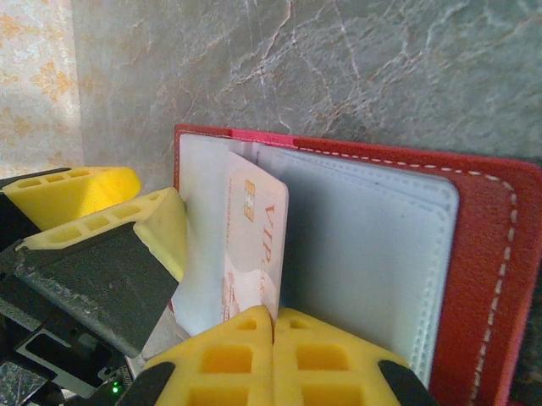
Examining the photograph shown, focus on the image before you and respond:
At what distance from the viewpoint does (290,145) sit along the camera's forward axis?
0.098 meters

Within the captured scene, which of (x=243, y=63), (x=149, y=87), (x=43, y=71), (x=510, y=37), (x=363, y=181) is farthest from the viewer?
(x=43, y=71)

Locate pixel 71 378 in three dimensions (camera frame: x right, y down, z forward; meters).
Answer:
(-0.075, 0.066, 0.121)

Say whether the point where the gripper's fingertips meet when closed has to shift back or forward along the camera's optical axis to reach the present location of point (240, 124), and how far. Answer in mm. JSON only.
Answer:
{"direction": "forward", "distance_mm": 30}

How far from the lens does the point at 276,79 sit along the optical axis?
10.3 cm

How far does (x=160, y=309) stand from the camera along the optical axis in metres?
0.136

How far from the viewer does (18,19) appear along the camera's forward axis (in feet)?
1.587

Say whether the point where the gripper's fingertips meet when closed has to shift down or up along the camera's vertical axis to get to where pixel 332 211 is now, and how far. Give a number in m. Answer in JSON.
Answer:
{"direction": "up", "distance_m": 0.032}

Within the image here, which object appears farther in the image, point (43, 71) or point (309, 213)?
point (43, 71)

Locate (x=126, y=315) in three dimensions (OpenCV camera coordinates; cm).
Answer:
(-5.6, 4.4, 12.6)

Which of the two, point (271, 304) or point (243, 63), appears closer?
point (271, 304)

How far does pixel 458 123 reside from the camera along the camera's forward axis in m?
0.060

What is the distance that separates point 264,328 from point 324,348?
15mm

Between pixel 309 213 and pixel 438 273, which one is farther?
pixel 309 213

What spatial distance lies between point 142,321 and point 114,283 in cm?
2.2

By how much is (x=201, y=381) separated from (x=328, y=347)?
28mm

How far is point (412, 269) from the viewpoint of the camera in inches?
2.63

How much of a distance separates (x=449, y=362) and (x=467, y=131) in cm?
4.4

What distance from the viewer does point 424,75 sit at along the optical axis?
6.4cm

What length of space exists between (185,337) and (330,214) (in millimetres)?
159

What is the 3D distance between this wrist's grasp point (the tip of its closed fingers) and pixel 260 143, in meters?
0.056

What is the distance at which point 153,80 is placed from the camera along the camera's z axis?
0.203m

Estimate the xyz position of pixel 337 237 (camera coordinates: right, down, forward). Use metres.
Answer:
(0.016, 0.009, 0.082)

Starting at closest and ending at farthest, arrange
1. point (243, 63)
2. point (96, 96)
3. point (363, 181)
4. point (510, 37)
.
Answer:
point (510, 37) → point (363, 181) → point (243, 63) → point (96, 96)

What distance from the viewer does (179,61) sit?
166 millimetres

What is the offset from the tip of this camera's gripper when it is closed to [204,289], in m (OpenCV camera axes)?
(-0.032, 0.006, 0.058)

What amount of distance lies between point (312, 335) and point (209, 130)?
9.9 cm
